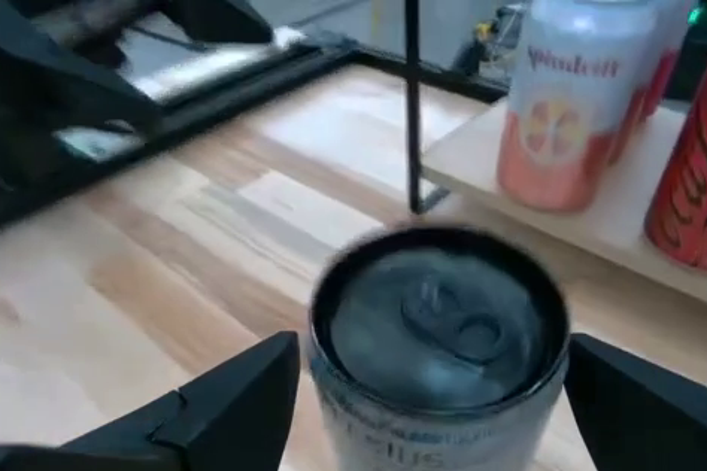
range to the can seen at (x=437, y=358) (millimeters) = 94
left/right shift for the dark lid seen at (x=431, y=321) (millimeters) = left by 2
